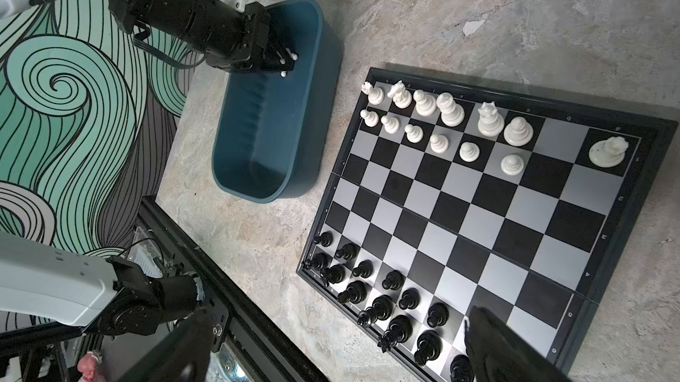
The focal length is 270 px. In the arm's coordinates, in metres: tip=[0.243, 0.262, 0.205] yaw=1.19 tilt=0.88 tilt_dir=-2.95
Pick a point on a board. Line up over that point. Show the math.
Board: pixel (484, 203)
Spot straight below the gripper: (447, 271)
Gap right in the image ≈ 0.036 m
Gap up in the image ≈ 0.053 m
Image right, in the arm's axes = (cos(yaw), sin(yaw)) = (cos(1.19), sin(1.19)) = (0.372, 0.928)
Image up, in the arm's axes = (-sin(yaw), cos(yaw)) = (-0.928, 0.372)
Move = gap right * image right + gap up * image up = 0.036 * (0.372, 0.928) + 0.053 * (-0.928, 0.372) = (-0.036, 0.053) m
Target = tip + move = (0.243, 0.262) + (-0.036, 0.053) = (0.207, 0.315) m
Length of the move = sqrt((-0.036)^2 + 0.053^2) = 0.064 m
Lined up before moving (within 0.02 m)? 0.064 >= 0.02, so no
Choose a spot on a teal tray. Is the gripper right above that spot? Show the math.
Teal tray: pixel (268, 166)
Spot straight below the gripper: (447, 271)
Gap right in the image ≈ -0.251 m
Gap up in the image ≈ 0.129 m
Image right, in the arm's axes = (cos(yaw), sin(yaw)) = (cos(1.19), sin(1.19)) = (0.372, 0.928)
Image up, in the arm's axes = (-sin(yaw), cos(yaw)) = (-0.928, 0.372)
Move = gap right * image right + gap up * image up = -0.251 * (0.372, 0.928) + 0.129 * (-0.928, 0.372) = (-0.213, -0.185) m
Target = tip + move = (0.243, 0.262) + (-0.213, -0.185) = (0.030, 0.077) m
Length of the move = sqrt((-0.213)^2 + (-0.185)^2) = 0.282 m
Lined up (within 0.02 m)? 0.282 >= 0.02, so no
